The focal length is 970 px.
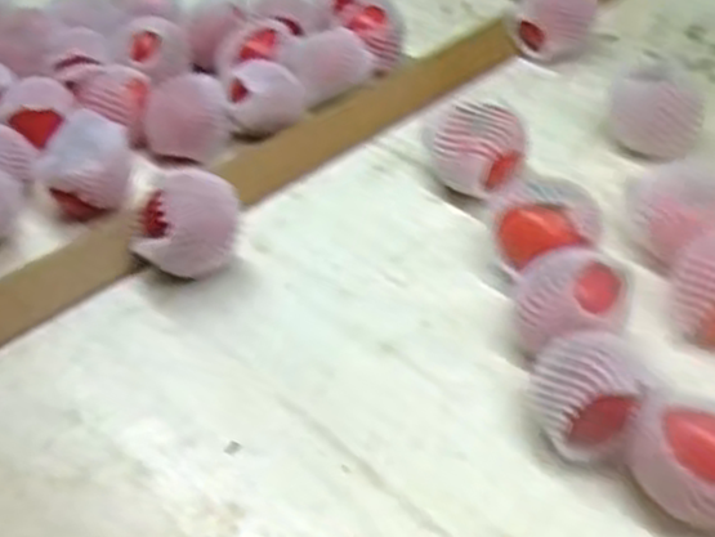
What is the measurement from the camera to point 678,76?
90.8 cm

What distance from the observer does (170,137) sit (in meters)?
0.93

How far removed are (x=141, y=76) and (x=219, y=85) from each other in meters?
0.08

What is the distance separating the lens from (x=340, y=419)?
727 millimetres

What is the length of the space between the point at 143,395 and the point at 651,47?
2.229 ft

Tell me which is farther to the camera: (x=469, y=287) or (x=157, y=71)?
(x=157, y=71)

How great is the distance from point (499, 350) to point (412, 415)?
8.8cm

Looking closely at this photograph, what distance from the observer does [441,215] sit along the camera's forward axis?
880mm

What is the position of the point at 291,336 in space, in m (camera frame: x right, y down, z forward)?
(-0.055, 0.056, 0.788)

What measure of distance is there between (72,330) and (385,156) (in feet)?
1.17

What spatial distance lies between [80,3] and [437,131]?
1.595ft

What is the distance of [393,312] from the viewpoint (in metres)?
0.80

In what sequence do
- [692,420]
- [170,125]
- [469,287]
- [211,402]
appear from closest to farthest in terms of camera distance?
[692,420], [211,402], [469,287], [170,125]

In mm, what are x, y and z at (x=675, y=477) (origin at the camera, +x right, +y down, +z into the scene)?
(195, 130, 629)

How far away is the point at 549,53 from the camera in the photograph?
3.442 ft

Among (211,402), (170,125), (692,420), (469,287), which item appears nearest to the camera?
(692,420)

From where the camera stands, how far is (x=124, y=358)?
75.9cm

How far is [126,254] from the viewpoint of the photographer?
830mm

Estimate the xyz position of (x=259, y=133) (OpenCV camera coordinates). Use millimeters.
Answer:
(-97, -132, 946)

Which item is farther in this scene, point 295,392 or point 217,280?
point 217,280

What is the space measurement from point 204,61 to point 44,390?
1.460 feet

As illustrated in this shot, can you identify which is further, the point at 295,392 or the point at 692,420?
the point at 295,392

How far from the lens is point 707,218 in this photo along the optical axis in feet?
2.52
